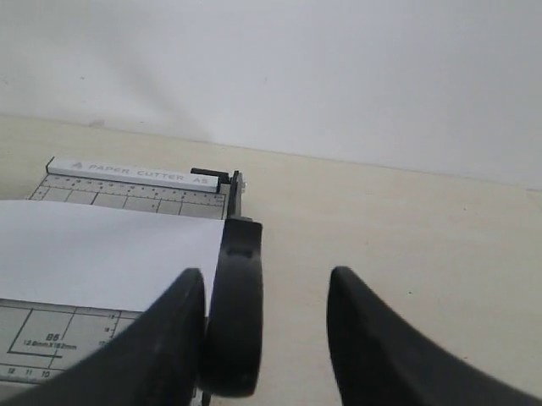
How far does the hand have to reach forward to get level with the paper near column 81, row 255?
18.6 cm.
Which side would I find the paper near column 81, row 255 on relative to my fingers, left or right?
Left.
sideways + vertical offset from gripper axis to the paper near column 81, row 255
Left by 14.3 cm and down by 9.3 cm.
